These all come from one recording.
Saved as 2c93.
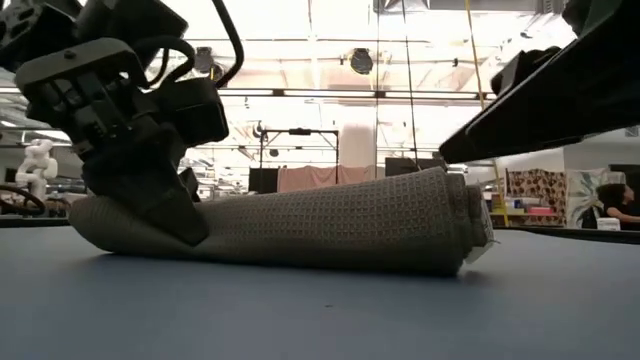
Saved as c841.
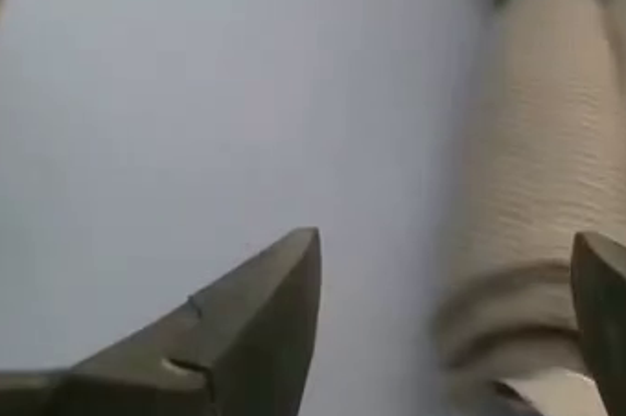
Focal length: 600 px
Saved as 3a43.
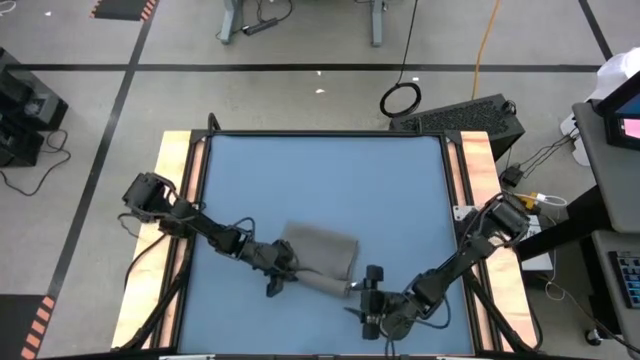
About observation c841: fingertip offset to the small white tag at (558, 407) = 0.027 m right / 0.048 m down / 0.011 m forward.
